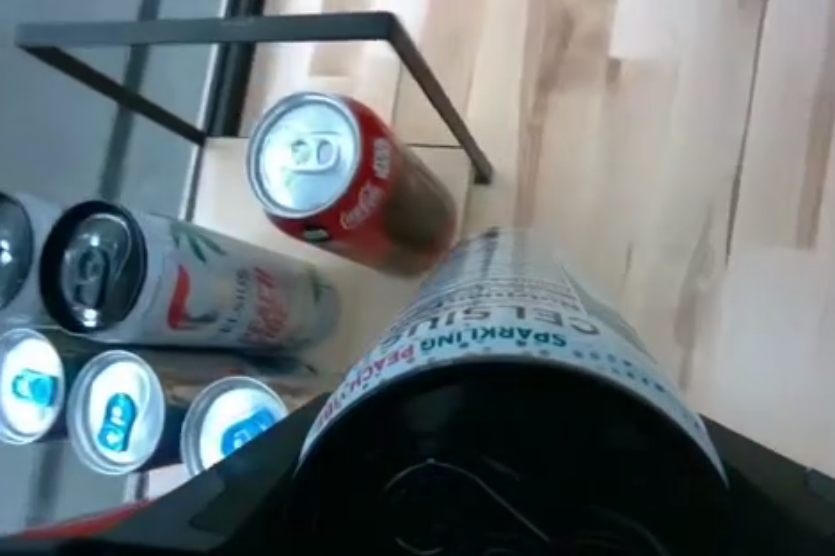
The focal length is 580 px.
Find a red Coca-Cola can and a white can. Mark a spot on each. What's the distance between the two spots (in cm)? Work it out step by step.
Red Coca-Cola can: pixel (352, 196), depth ≈ 23.2 cm
White can: pixel (151, 281), depth ≈ 21.8 cm
Gap in the image plane ≈ 8.2 cm
Depth gap = 23.2 - 21.8 = 1.4 cm
Total distance = √(gap in the image plane² + depth gap²) = √(8.2² + 1.4²) = 8.3 cm
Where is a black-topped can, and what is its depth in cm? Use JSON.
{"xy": [0, 222], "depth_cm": 24.2}
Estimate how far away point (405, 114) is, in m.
0.409
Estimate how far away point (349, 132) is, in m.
0.231
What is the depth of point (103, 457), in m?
0.240
